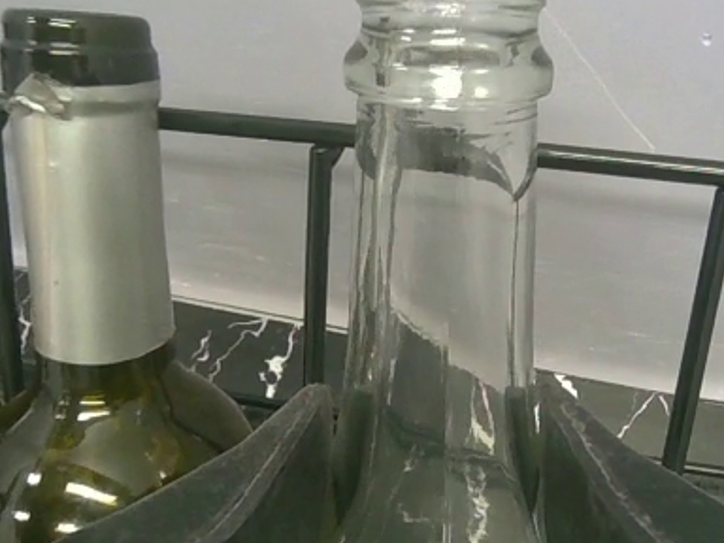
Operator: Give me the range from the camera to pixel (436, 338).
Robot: 4.7 in.
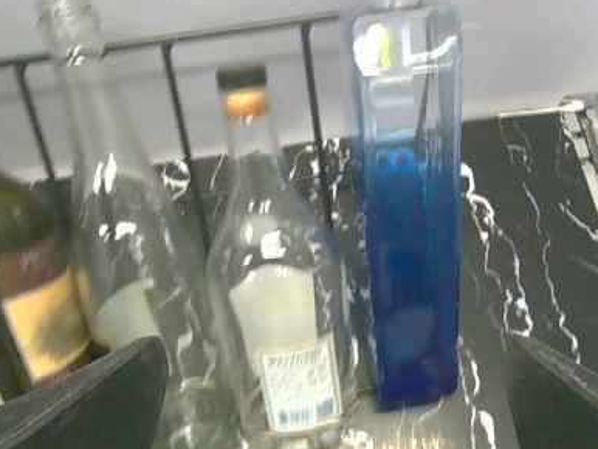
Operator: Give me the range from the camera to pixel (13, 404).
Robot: 3.9 in.
